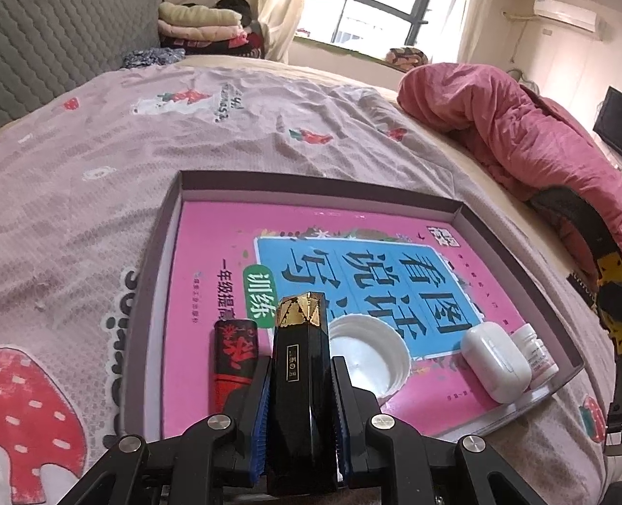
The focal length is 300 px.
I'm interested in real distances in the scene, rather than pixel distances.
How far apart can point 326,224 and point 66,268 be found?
0.21 m

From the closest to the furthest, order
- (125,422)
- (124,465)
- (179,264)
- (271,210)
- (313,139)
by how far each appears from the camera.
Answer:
(124,465)
(125,422)
(179,264)
(271,210)
(313,139)

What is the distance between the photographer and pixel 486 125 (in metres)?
0.70

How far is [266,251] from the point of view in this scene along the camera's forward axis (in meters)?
0.21

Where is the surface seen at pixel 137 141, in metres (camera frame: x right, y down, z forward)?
(-0.218, -0.149, 0.316)

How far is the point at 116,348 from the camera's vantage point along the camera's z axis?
0.13 meters

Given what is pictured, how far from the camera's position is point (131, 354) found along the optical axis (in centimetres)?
10.1

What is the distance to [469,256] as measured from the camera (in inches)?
11.01

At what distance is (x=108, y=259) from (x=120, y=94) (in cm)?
50.3

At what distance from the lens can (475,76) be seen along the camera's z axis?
2.219 ft

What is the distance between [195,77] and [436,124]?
0.76m

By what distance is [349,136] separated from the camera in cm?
49.8

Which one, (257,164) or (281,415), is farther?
(257,164)

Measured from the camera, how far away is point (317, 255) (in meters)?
0.22

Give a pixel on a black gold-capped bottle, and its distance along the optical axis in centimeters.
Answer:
[301,391], 9.5 centimeters

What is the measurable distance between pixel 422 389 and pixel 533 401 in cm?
7.8

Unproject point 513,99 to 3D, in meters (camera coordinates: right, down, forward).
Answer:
(0.575, -0.462, 0.626)
